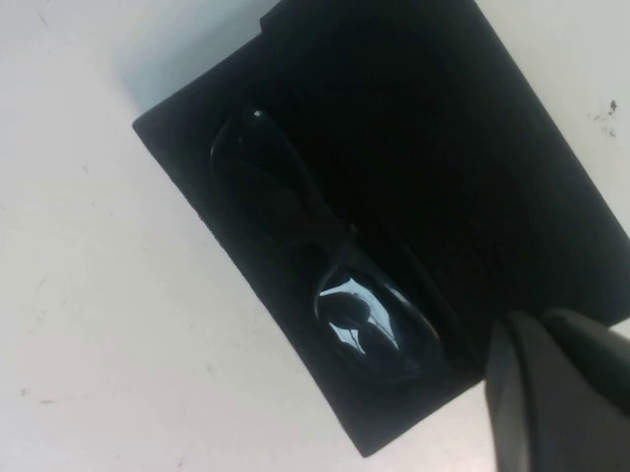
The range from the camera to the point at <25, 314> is 280 mm.
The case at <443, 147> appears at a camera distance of 238 mm.
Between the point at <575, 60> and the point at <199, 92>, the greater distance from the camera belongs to the point at <575, 60>.
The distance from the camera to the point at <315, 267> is 245 mm.
